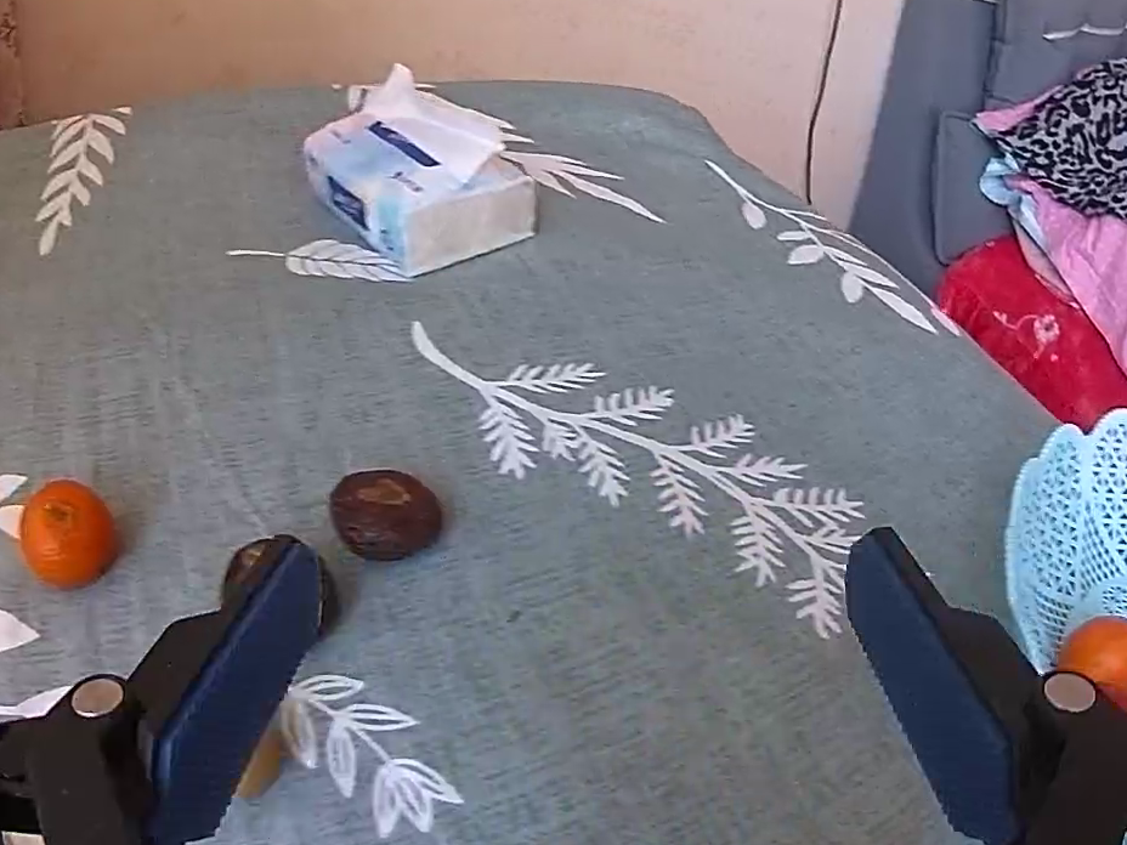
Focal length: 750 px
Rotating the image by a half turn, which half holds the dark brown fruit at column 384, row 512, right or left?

Right.

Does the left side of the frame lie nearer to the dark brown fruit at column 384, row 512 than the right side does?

Yes.

